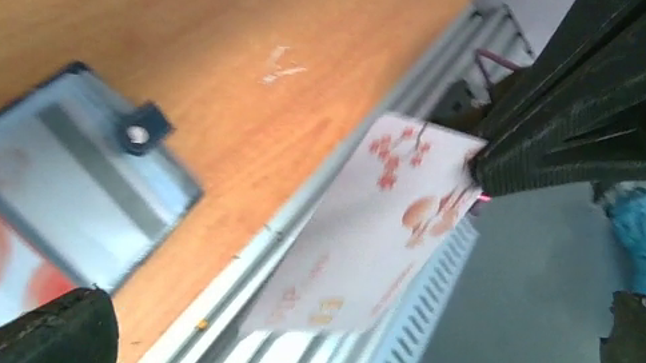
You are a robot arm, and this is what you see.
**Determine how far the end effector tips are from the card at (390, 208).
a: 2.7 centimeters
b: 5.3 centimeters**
b

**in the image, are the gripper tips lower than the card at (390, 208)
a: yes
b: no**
a

